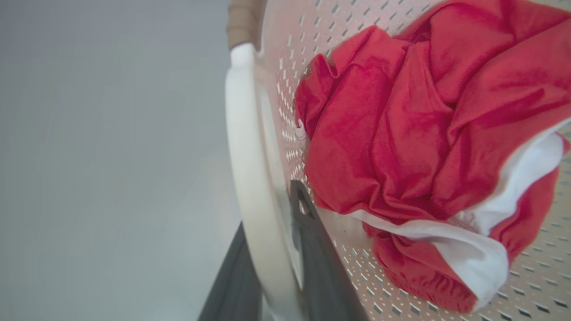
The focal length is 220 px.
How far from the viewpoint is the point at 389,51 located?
161 mm

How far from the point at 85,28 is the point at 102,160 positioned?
0.507 feet

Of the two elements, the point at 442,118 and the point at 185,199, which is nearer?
the point at 442,118

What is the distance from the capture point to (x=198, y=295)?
26.1 cm

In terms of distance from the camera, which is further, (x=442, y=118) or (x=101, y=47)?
(x=101, y=47)

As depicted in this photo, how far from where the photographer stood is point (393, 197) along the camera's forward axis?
0.17m

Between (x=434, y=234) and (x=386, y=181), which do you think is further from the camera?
(x=386, y=181)

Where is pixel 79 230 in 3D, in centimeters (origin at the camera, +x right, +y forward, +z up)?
(-25.8, 26.3, -9.5)

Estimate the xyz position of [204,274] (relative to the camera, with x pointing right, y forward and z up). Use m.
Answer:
(-0.096, 0.258, -0.145)

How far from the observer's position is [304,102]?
17.8 centimetres

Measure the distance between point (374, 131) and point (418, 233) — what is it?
0.263 feet

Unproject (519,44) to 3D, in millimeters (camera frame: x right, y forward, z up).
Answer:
(150, 129, 70)

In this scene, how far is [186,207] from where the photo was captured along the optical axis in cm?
25.2

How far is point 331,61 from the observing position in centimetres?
17.3

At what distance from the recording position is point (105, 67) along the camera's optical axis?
24.2 centimetres

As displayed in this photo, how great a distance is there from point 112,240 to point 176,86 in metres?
0.20

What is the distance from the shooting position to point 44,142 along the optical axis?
25.5 cm

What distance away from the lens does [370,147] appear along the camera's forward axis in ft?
0.58

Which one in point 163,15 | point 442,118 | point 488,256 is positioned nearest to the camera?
point 488,256

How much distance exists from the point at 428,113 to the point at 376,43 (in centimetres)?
6.4

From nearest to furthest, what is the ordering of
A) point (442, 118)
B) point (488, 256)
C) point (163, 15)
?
1. point (488, 256)
2. point (442, 118)
3. point (163, 15)

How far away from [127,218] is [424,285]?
0.31 meters
